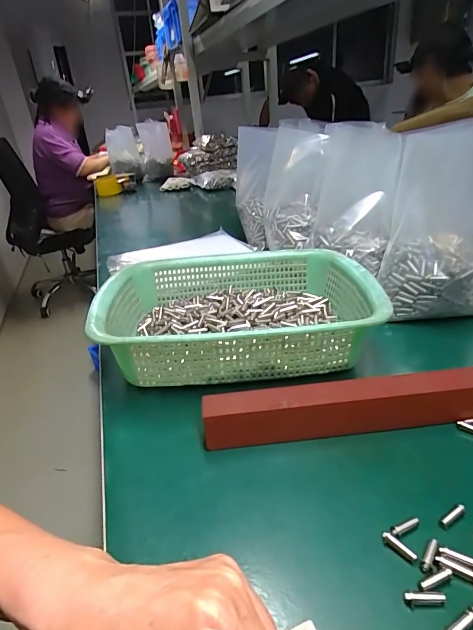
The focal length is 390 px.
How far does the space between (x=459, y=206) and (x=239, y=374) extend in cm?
35.3

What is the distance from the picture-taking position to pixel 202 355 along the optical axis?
36.2cm

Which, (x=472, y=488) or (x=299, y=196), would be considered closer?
(x=472, y=488)

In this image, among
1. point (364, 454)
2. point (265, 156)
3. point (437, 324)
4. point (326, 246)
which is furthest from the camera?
point (265, 156)

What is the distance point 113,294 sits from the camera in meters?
0.45

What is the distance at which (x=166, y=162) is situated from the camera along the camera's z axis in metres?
1.61

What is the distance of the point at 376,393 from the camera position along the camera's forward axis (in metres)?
0.32

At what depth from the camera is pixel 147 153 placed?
158.8 centimetres

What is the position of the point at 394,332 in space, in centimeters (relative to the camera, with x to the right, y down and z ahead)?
(20.4, 2.3, 50.3)

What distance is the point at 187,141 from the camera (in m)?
1.77

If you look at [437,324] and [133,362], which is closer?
[133,362]

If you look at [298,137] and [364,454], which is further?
[298,137]

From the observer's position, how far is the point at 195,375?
1.235 ft

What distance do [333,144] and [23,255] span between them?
239.6 centimetres

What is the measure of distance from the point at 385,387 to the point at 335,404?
45 mm

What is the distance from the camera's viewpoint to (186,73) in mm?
1327

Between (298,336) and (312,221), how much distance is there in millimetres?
355

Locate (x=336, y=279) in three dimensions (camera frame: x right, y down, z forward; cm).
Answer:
(12.8, -4.5, 50.1)

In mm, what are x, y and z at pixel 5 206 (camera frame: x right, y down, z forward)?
(-1281, -599, 2158)

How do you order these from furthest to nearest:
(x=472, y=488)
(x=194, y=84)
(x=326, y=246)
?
(x=194, y=84) → (x=326, y=246) → (x=472, y=488)

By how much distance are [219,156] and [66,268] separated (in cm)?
148.9

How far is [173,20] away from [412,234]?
117.8 cm

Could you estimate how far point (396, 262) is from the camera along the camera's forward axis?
481 mm
